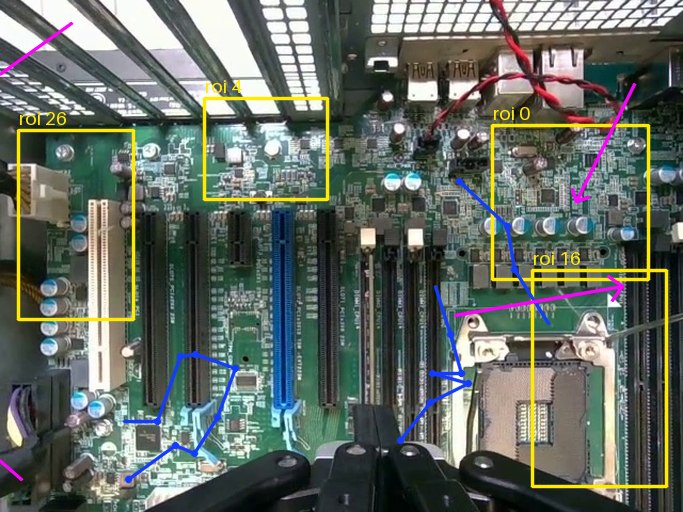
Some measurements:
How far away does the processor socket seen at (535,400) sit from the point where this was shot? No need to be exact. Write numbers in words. nineteen centimetres
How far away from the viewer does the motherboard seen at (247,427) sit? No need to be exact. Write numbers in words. twenty centimetres
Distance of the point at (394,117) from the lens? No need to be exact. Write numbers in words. twenty centimetres
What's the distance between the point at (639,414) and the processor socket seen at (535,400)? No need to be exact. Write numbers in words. five centimetres
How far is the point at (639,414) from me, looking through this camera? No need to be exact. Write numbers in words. nineteen centimetres
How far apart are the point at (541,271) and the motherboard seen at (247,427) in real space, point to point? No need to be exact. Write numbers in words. sixteen centimetres
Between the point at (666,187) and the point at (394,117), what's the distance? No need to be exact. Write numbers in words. thirteen centimetres
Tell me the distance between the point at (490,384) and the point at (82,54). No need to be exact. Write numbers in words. twenty-one centimetres
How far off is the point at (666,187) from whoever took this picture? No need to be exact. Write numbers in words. twenty centimetres
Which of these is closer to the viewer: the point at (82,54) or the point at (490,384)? the point at (82,54)
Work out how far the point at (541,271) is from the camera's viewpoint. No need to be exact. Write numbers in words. nineteen centimetres
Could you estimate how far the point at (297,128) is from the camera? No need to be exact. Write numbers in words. twenty centimetres
